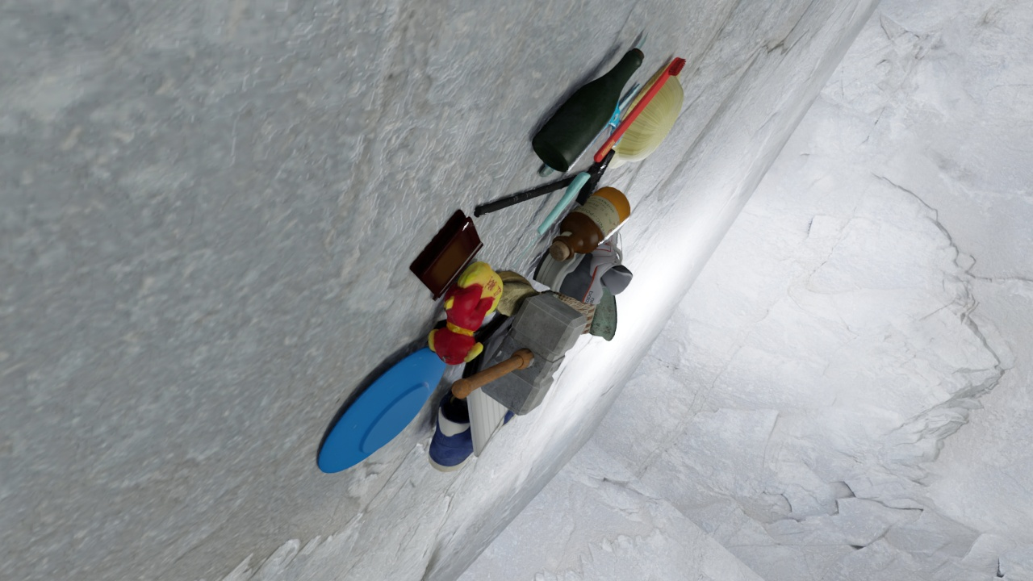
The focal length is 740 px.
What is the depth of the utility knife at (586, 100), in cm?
92.4
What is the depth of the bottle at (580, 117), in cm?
86.0
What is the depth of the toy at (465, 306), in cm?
93.3
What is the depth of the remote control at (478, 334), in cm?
103.3
